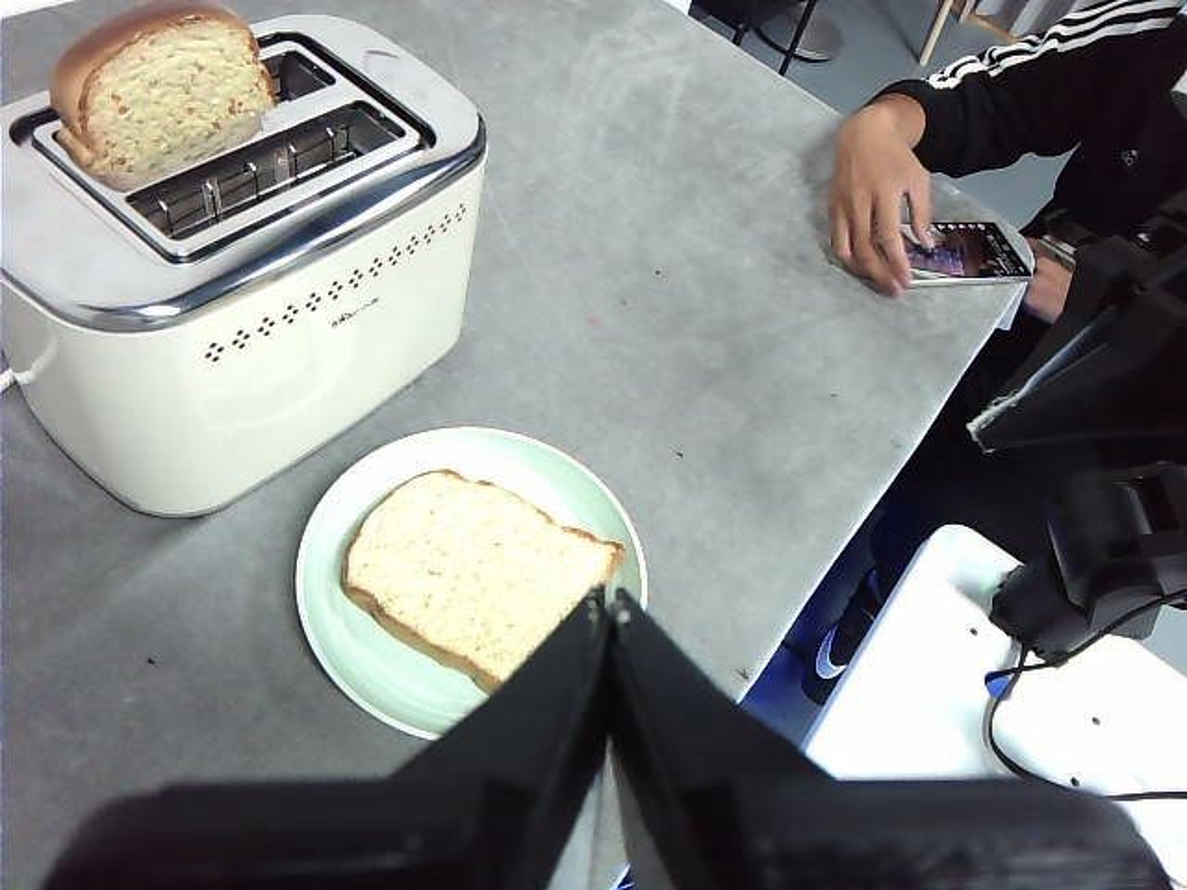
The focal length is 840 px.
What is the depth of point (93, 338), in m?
0.348
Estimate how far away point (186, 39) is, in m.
0.391
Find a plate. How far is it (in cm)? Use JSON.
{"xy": [394, 681], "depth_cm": 45.6}
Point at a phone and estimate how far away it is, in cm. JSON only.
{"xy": [974, 251], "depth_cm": 83.4}
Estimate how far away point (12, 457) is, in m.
0.486
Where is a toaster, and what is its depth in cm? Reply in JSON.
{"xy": [208, 319], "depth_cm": 36.4}
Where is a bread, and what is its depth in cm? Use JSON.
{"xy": [459, 566], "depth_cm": 49.9}
